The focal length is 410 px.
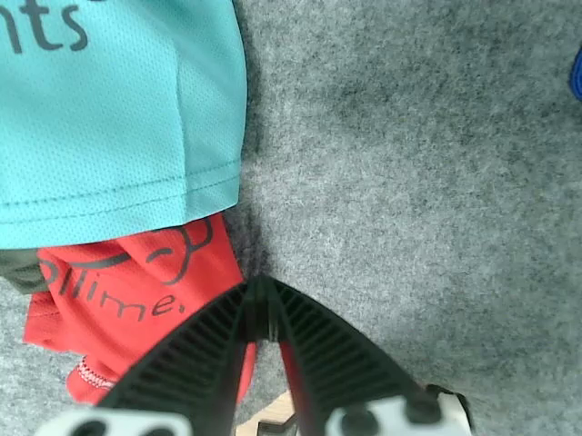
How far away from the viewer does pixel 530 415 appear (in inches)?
9.78

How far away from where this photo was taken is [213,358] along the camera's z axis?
0.305ft

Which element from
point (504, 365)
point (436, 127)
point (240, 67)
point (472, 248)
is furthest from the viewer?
point (504, 365)

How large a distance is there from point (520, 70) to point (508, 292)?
0.113 meters

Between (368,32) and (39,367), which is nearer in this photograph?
(368,32)

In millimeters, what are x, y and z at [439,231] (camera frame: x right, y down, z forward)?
(77, 6, 211)

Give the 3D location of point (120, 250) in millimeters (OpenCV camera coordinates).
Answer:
(-63, 12, 153)

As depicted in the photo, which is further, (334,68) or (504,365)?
(504,365)

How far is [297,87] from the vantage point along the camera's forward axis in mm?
188

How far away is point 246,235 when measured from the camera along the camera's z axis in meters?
0.212

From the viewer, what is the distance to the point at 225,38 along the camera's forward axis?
165 mm

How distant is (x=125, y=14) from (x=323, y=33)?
0.086m

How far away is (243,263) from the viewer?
217mm

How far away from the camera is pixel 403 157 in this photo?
7.81 inches

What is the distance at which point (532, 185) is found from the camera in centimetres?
20.3

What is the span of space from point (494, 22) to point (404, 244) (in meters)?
0.109

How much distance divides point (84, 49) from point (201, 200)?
0.193ft

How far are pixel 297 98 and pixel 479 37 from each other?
8.3 centimetres

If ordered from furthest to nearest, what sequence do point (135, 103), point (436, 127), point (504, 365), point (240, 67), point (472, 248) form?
1. point (504, 365)
2. point (472, 248)
3. point (436, 127)
4. point (240, 67)
5. point (135, 103)

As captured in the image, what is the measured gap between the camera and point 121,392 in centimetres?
8.1

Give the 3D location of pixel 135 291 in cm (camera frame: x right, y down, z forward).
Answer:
(-6.2, 2.9, 16.6)

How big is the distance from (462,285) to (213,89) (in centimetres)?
16.2
